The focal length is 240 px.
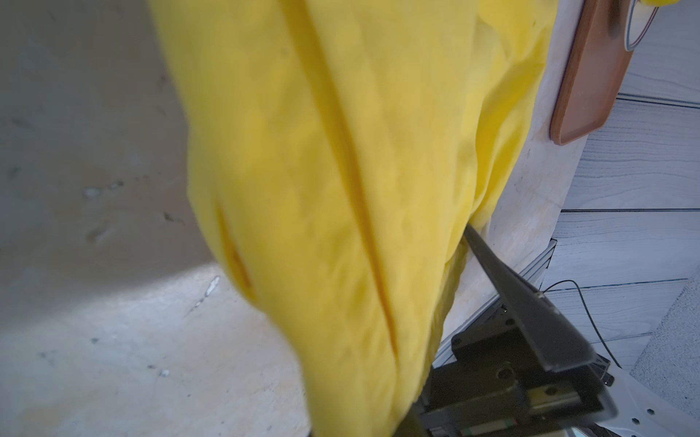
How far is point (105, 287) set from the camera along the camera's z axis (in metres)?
0.089

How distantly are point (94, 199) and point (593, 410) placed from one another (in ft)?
0.688

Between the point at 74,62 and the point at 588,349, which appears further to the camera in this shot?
the point at 588,349

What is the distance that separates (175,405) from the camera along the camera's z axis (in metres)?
0.122

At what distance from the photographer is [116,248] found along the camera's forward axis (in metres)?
0.087

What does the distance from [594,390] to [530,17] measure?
185mm

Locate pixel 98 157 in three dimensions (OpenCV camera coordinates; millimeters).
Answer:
(-81, -20, 77)

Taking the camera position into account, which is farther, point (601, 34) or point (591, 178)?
point (591, 178)

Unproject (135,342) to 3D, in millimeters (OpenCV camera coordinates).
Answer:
(-91, 46, 101)

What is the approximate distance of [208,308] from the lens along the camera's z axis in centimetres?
11.7

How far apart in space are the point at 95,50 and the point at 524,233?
0.531m

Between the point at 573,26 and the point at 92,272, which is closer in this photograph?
the point at 92,272

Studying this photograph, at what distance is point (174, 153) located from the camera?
8.9cm

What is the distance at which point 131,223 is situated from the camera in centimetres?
8.8

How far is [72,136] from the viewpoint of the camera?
0.238ft

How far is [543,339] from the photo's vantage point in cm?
10.9

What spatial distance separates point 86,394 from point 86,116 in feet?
0.327
